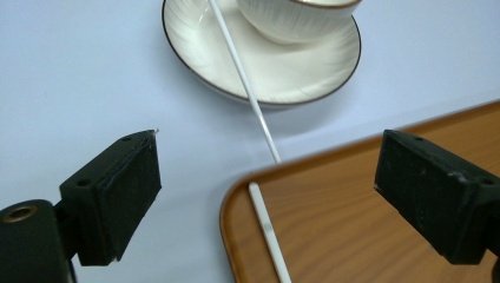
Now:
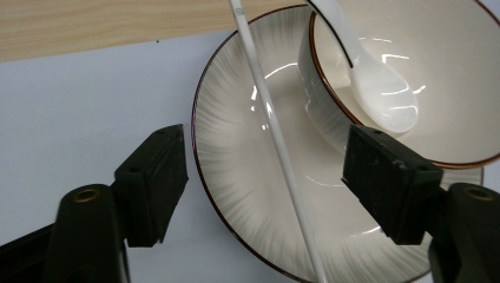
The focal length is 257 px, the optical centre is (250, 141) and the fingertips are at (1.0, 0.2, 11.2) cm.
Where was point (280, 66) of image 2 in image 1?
out of view
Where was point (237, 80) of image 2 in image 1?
[195, 2]
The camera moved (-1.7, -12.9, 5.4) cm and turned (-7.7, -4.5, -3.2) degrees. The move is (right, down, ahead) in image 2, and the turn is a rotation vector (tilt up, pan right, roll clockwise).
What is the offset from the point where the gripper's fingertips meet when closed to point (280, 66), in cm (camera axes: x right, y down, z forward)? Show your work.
In image 1: out of view, so can't triangulate
Estimated depth ≈ 18.5 cm
Right of the camera = (x - centre x) · depth / focal length = (280 - 250) · 18.5 / 257 = 2.2 cm
Down from the camera = (y - centre y) · depth / focal length = (66 - 141) · 18.5 / 257 = -5.4 cm
From the fingertips = (right, down, depth) - fingertips = (2.2, -5.4, 18.5) - (1.0, 0.2, 11.2) = (1.2, -5.6, 7.3) cm
Would closing now pinch that exact spot? no
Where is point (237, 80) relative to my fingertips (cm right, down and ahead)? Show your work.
In image 1: (195, 2)
Lens distortion: small
Corrected for the turn = (195, 2) rotated by (7.7, 4.5, 3.2) degrees = (221, -47)
Disparity in y = -47 - 80 = -127 px
Pixels from centre = -47 - 141 = -188 px
Depth = (focal length · move down - pixels from centre · move ahead) / disparity = (257 · (-12.9) - (-188) · 5.4) / (-127) = (-3315.3 - (-1015.2)) / (-127) = -2300.1 / (-127) = 18.1 cm
Right of the camera = (x - centre x) · depth / focal length = (237 - 250) · 18.1 / 257 = -0.9 cm
Down from the camera = (y - centre y) · depth / focal length = (80 - 141) · 18.1 / 257 = -4.3 cm
From the fingertips = (right, down, depth) - fingertips = (-0.9, -4.3, 18.1) - (1.0, 0.2, 11.2) = (-1.9, -4.5, 6.9) cm
Would closing now pinch that exact spot? no
